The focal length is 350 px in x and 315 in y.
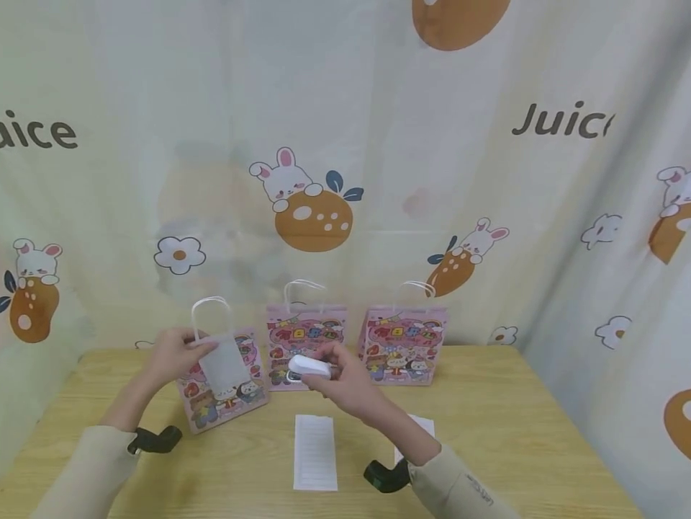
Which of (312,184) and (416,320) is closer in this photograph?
(312,184)

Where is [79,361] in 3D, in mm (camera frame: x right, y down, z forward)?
(-585, 252, 714)

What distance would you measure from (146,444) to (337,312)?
0.364m

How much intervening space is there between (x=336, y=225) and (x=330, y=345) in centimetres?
22.9

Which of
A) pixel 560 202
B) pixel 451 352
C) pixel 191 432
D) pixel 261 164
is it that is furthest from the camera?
pixel 451 352

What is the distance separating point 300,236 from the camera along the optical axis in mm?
620

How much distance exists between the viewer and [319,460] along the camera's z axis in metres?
0.602

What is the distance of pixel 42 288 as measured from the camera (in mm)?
596

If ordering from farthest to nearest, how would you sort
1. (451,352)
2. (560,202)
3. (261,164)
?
1. (451,352)
2. (560,202)
3. (261,164)

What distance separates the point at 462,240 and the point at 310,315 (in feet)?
1.135

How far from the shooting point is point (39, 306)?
1.924 feet

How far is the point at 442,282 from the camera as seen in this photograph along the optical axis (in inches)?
31.03

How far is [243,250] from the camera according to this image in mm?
631

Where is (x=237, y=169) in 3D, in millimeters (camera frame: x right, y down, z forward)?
(-167, -156, 533)

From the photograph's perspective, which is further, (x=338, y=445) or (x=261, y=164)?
(x=338, y=445)

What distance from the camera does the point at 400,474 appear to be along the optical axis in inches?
17.02

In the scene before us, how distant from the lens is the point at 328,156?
537 millimetres

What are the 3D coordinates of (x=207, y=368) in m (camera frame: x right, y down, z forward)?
(-0.236, 0.208, 0.584)

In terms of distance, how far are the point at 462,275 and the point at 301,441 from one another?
487 mm

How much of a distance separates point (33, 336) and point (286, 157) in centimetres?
56.8

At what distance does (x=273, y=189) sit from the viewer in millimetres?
558

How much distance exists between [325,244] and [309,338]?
201 millimetres

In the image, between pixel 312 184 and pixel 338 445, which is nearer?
pixel 312 184
